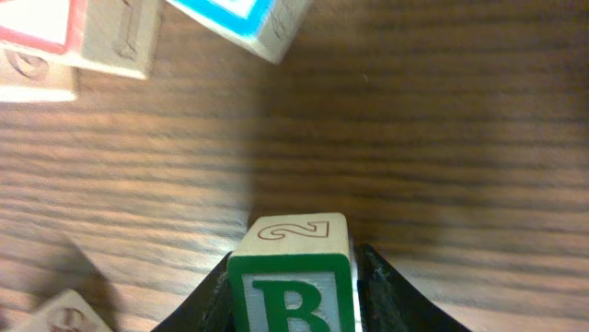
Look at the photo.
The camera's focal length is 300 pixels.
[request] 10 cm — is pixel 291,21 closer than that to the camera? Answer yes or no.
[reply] yes
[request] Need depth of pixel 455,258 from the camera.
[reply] 10 cm
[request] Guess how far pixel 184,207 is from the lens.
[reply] 11 cm
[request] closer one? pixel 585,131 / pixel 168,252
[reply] pixel 585,131
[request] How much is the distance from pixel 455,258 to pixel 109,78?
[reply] 13 cm
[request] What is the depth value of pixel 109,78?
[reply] 10 cm
